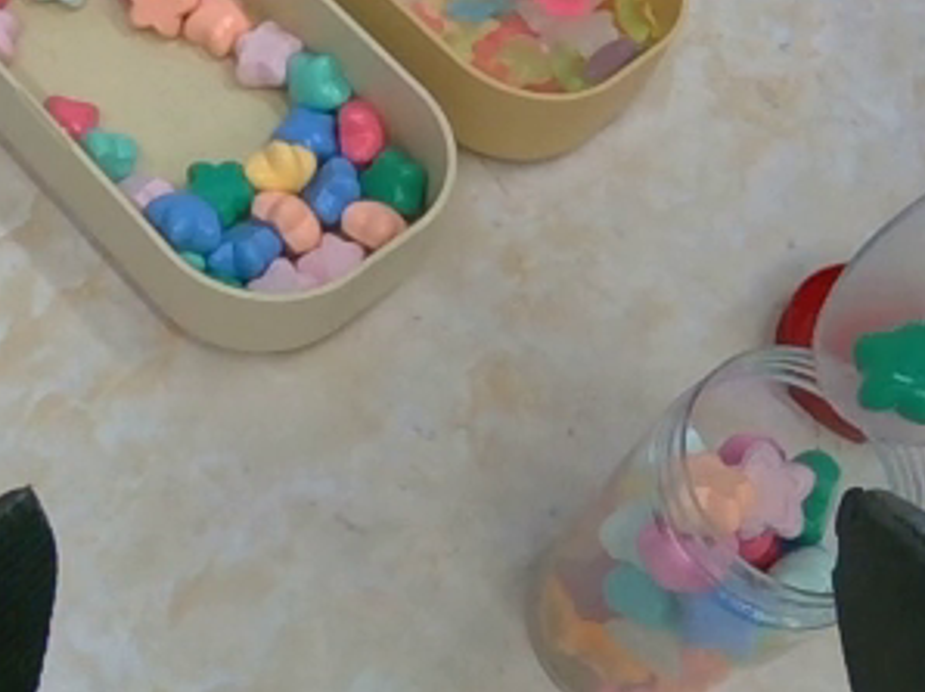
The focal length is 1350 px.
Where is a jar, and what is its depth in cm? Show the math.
Position in the image: (681, 591)
Edge pixels: (621, 463), (816, 632)
Size in pixels = sqrt((816 - 621)^2 + (632 - 463)^2) = 258 px
True size: about 5.9 cm
Depth = focal length * true size / size in pixels = 1350 * 5.9 / 258 = 30.9 cm
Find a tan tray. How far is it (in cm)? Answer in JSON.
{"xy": [172, 94], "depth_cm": 44.8}
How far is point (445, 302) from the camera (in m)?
0.440
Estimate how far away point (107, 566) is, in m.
0.377
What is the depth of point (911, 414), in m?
0.292
